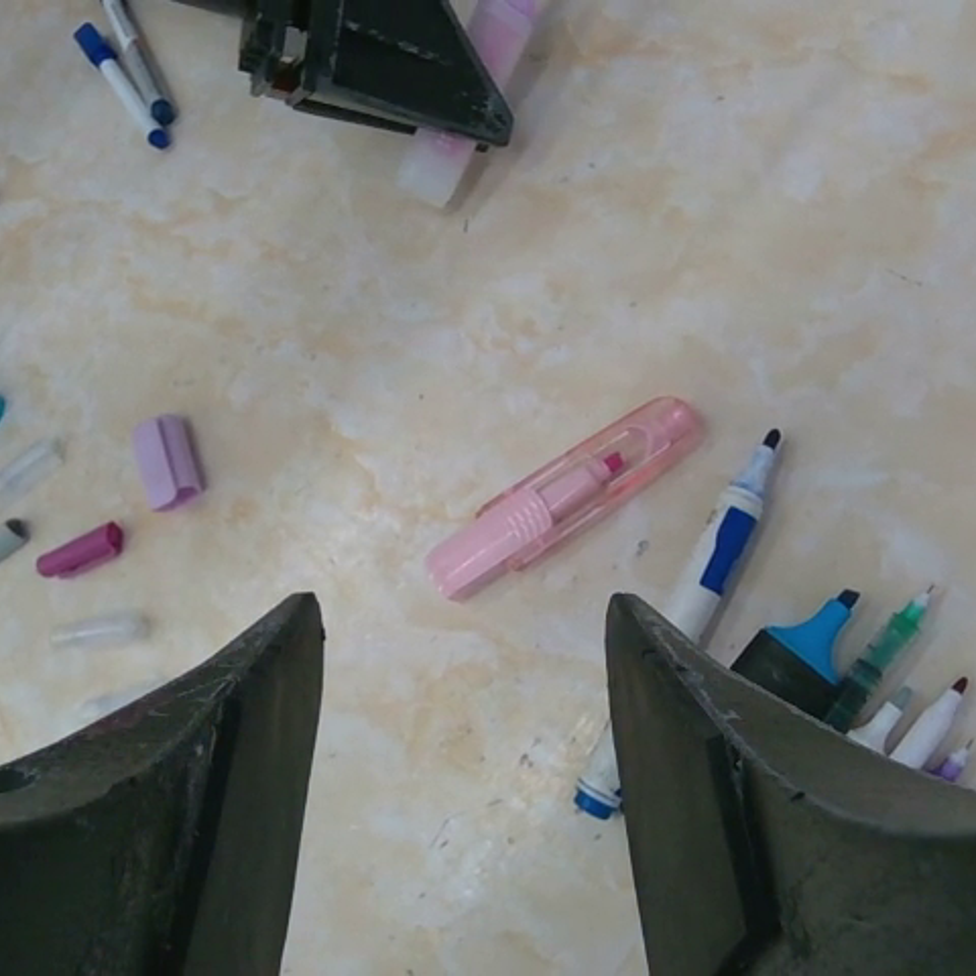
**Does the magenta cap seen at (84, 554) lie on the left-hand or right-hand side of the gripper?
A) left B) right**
A

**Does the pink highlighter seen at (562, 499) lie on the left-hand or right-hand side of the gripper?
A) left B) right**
B

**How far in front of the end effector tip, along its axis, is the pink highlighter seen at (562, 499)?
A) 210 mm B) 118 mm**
B

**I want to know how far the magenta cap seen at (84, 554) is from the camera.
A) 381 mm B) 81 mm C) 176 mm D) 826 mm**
A

